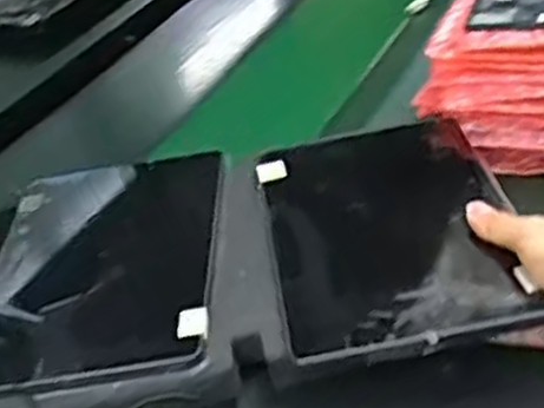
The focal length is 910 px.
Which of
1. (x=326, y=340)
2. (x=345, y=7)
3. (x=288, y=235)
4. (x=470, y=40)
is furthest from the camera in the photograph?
(x=345, y=7)

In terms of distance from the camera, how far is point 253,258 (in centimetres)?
62.8

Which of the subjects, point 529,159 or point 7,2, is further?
point 7,2

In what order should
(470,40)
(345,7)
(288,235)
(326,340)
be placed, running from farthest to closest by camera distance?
(345,7), (470,40), (288,235), (326,340)

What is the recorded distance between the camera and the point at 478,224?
1.944 feet

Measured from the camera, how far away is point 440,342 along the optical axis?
52.8cm

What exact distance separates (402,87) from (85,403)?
0.432 metres

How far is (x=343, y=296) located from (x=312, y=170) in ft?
0.518

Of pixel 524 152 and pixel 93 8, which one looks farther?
pixel 93 8

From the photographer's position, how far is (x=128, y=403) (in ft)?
1.834

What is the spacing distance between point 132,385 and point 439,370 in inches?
7.39

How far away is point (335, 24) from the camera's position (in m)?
1.086

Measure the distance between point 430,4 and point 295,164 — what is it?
0.356 m

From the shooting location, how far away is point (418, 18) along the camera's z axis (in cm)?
97.4

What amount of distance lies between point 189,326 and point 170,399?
47 mm

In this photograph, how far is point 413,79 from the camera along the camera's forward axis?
837 mm

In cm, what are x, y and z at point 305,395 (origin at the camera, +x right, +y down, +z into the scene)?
(2.1, 12.1, 57.3)

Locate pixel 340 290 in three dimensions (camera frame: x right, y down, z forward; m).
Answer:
(0.044, 0.055, 0.577)

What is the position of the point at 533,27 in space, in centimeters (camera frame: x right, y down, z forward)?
(20.3, -13.7, 69.1)

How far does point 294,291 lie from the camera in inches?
22.85

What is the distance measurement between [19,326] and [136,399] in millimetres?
110

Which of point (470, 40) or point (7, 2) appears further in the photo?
point (7, 2)

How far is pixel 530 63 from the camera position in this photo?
0.701 meters
